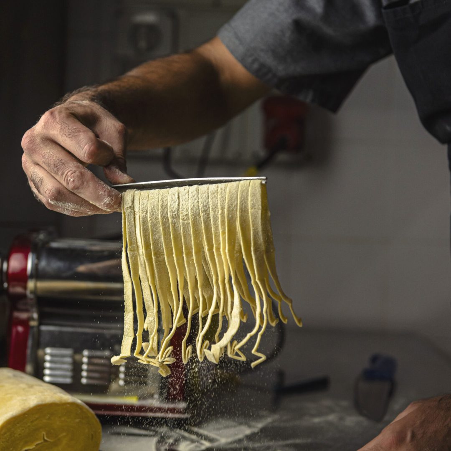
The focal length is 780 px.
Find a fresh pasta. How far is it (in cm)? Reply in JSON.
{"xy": [198, 272], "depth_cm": 66.5}
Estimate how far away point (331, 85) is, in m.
0.953
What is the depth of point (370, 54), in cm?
91.5
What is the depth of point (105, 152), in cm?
65.5
